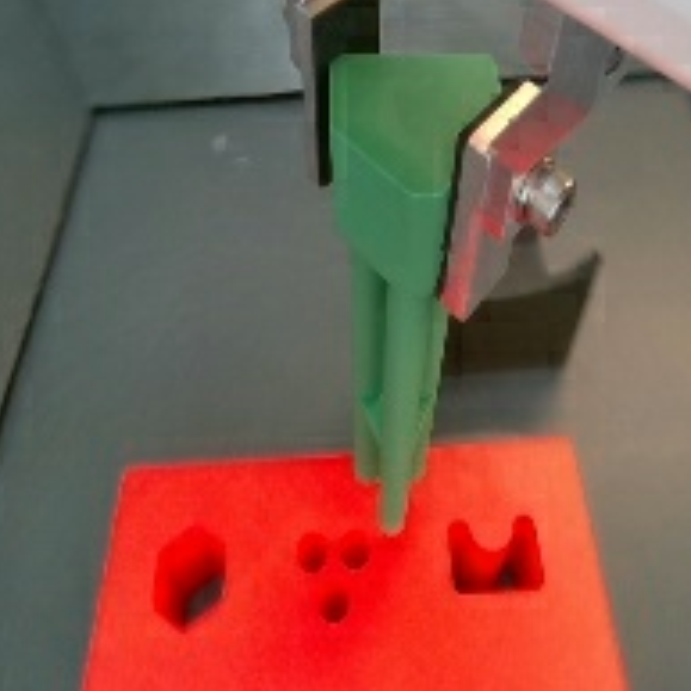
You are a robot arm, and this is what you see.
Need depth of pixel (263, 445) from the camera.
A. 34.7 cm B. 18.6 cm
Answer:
A.
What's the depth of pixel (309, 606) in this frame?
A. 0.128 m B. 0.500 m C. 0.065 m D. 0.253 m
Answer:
D.
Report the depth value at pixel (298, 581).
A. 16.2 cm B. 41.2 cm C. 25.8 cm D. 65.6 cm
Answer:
C.
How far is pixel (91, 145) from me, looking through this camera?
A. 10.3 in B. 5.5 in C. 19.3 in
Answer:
C.
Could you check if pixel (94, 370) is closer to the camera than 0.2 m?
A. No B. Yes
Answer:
A.
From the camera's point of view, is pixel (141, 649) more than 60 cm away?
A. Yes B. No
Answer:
B.
